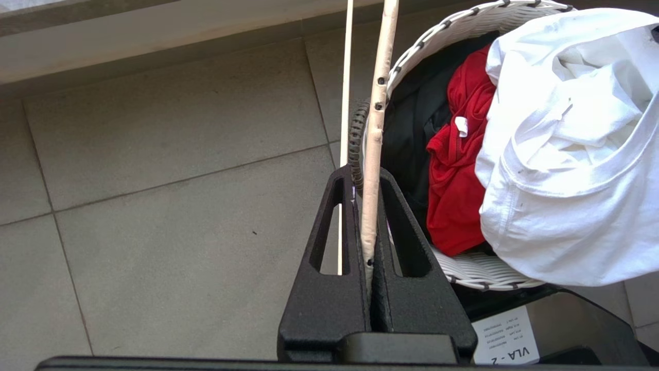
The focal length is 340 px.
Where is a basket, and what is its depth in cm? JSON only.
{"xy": [474, 269], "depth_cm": 45.3}
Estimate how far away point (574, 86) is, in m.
0.340
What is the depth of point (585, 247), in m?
0.344
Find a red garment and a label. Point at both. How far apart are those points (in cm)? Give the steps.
Red garment: at (456, 192), depth ~ 41.7 cm
Label: at (506, 347), depth ~ 50.9 cm
Gap in the image plane ~ 26.2 cm
Depth gap = 50.9 - 41.7 = 9.2 cm
Distance = sqrt(gap in the image plane**2 + depth gap**2) = sqrt(26.2**2 + 9.2**2) = 27.8 cm
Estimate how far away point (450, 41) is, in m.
0.456
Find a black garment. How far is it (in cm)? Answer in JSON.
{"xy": [417, 114], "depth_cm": 43.3}
